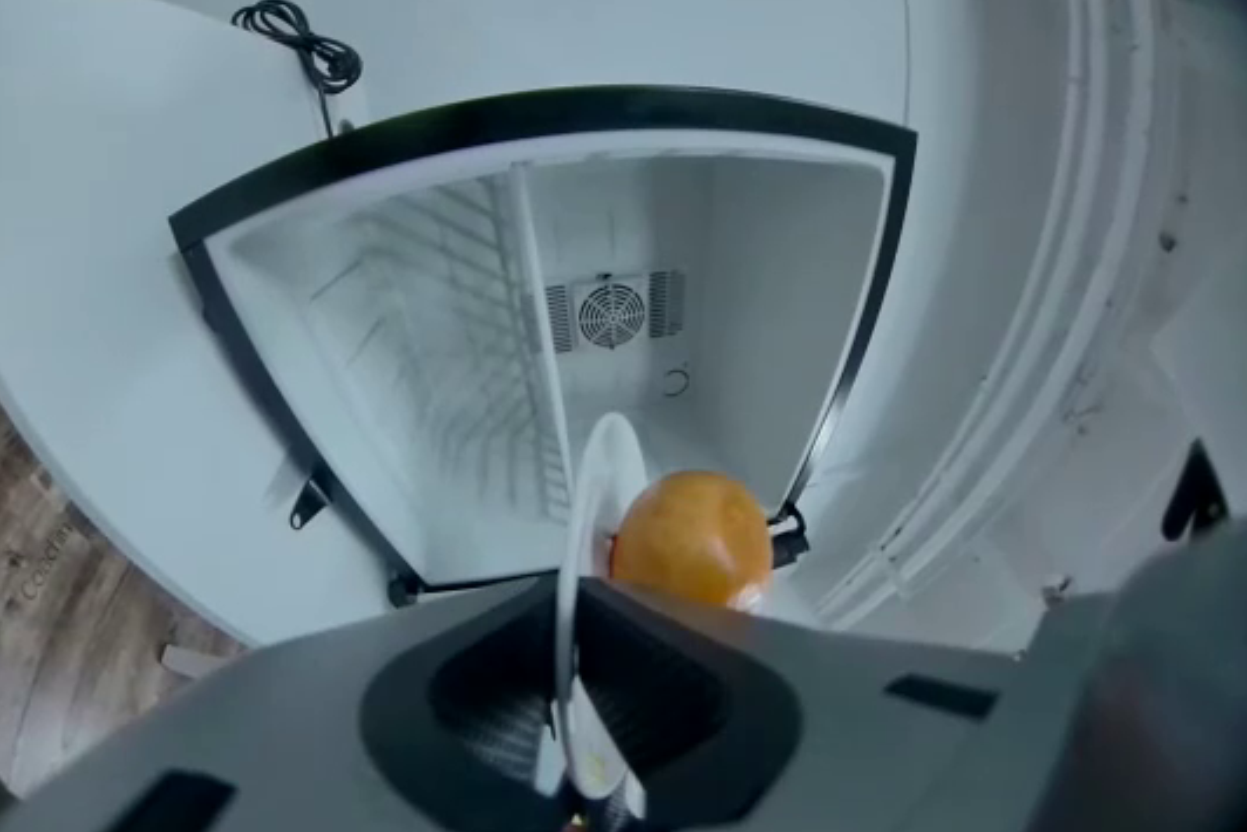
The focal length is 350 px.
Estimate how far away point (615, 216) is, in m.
0.354
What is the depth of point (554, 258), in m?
0.375
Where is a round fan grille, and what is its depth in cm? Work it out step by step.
Position in the image: (610, 315)
Endpoints: (582, 329), (641, 299)
Span in pixels = sqrt((641 - 582)^2 + (329 - 299)^2) = 66 px
Real span ≈ 8.1 cm
Depth = focal length * real span / span in pixels = 350 * 8.1 / 66 = 43.0 cm
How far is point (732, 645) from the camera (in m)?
0.062
